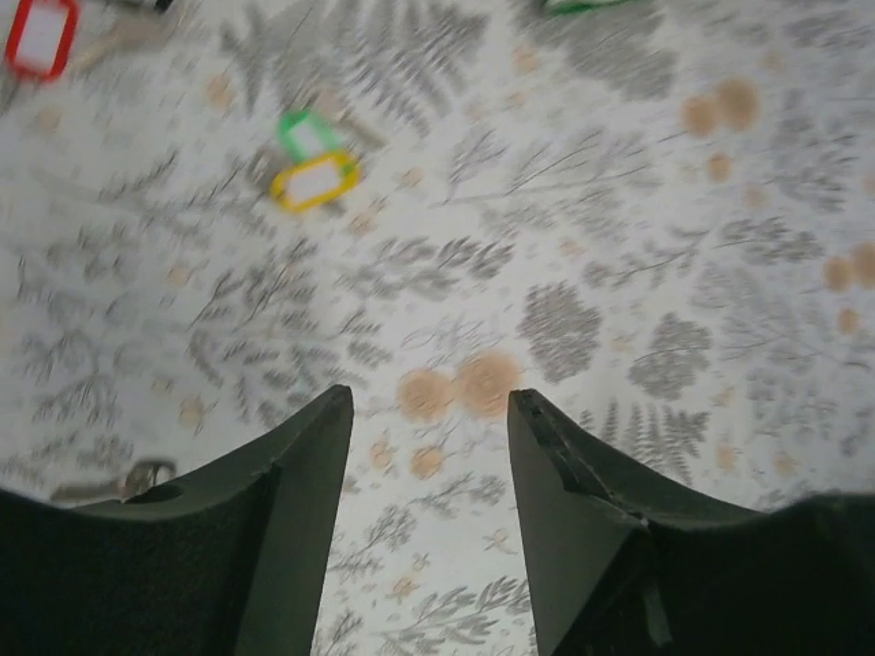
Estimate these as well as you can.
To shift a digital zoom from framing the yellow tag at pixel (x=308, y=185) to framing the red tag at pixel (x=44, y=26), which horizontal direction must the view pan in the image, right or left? Left
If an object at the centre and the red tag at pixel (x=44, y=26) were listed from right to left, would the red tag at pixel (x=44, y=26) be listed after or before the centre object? After
